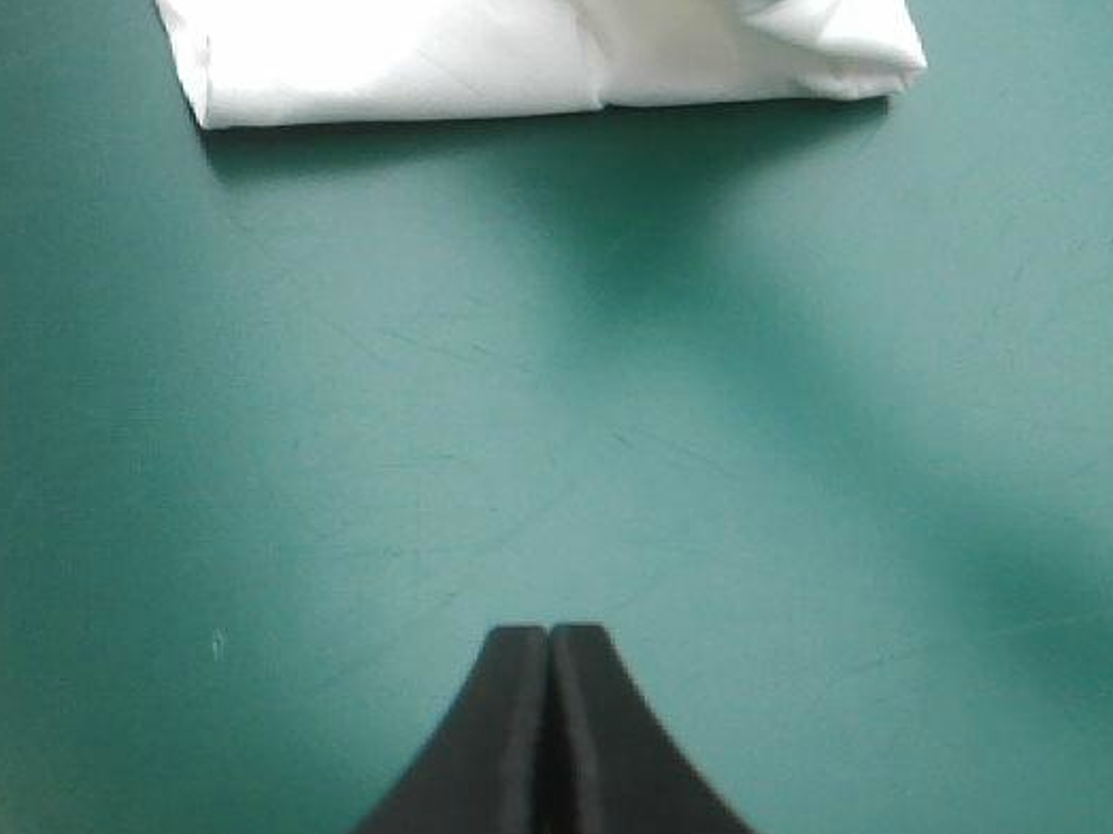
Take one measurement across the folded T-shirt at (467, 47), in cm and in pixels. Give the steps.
Physical size: about 29.1 cm
Edges: (171, 47), (922, 47)
Size in the image = 922 - 171 = 751 px
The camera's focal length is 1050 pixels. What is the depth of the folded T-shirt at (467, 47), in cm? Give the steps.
Depth = focal length * physical size / size in the image = 1050 * 29.1 / 751 = 40.7 cm
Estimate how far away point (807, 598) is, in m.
0.365
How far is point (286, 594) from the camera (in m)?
0.338
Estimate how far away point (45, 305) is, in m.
0.355
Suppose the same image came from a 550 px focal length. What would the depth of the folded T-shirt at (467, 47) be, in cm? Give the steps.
Depth = focal length * physical size / size in the image = 550 * 29.1 / 751 = 21.3 cm
